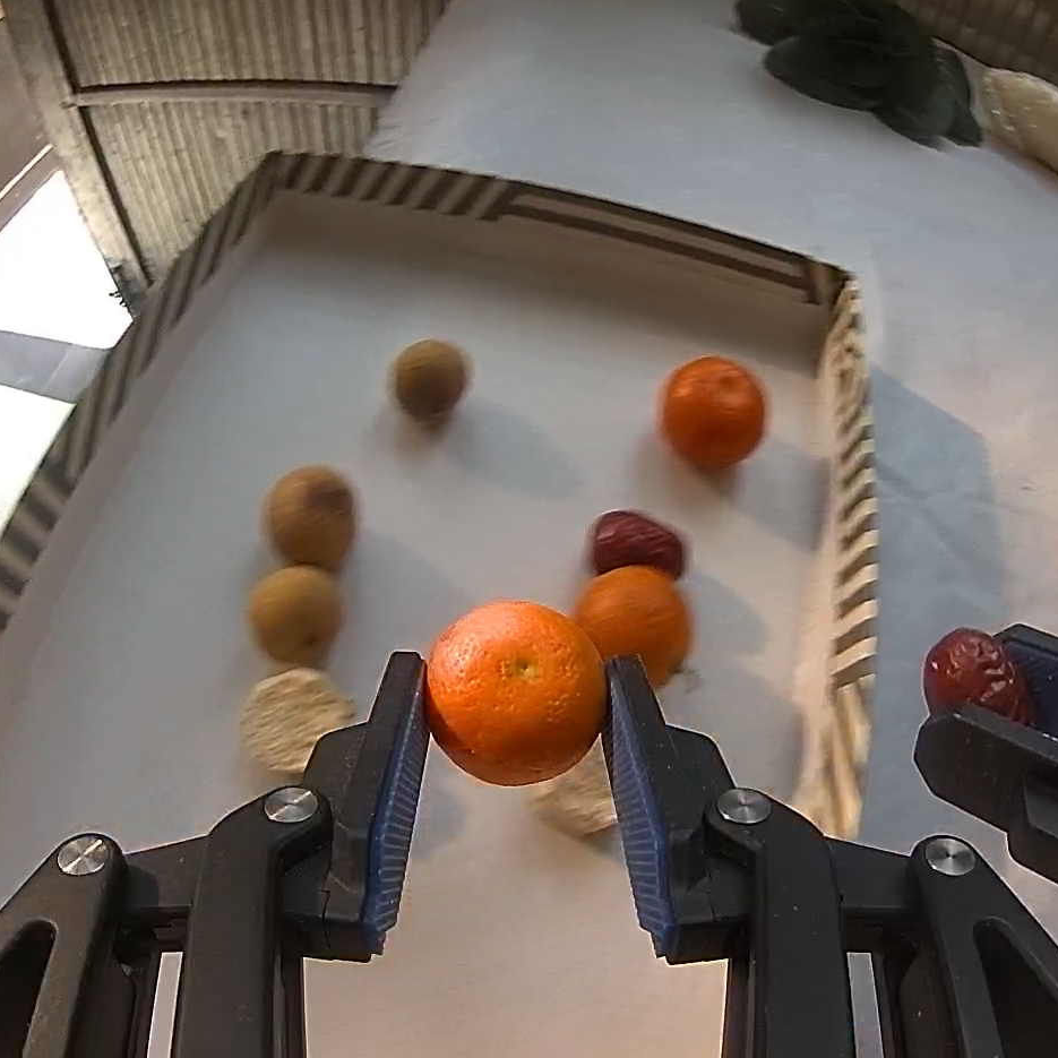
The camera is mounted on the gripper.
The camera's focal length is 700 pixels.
Would the camera flash's light be stronger by the time it reached the orange seen at (517, 694) than at the dark red fruit seen at (624, 535)? Return JSON.
Answer:
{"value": "yes"}
If the items were listed from top to bottom as they appear in the image, would the orange seen at (517, 694) come before the dark red fruit seen at (624, 535)? Return JSON.
Answer:
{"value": "no"}
